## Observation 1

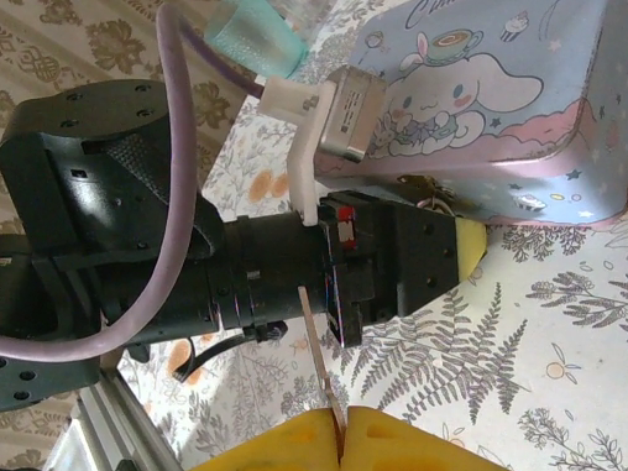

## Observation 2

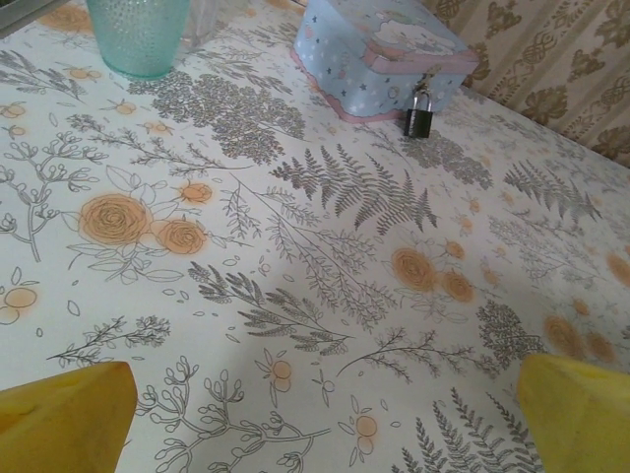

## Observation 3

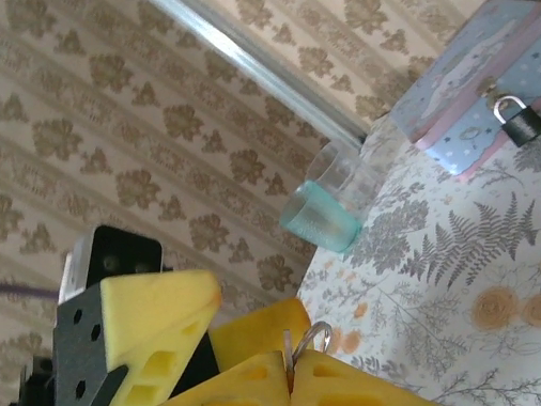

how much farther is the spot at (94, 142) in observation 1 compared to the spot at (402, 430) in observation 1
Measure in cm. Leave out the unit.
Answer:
8.9
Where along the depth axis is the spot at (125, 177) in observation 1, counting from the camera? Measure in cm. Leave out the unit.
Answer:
17.4
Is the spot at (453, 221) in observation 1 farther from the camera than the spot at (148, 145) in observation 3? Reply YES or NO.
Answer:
NO.
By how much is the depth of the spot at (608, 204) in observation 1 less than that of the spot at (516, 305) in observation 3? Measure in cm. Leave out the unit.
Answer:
9.0
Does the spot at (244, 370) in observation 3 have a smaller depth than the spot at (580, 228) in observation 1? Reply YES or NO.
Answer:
YES.
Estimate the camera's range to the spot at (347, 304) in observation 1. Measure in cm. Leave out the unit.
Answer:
21.7
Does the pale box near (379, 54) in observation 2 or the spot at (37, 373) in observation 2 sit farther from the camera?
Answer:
pale box near (379, 54) in observation 2
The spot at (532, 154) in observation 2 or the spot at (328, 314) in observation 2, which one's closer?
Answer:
spot at (328, 314) in observation 2
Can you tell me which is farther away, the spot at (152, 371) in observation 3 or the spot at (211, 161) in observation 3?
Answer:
spot at (211, 161) in observation 3
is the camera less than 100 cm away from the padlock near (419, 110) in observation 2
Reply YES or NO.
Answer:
YES.
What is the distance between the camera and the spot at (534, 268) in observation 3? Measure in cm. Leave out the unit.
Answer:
32.0
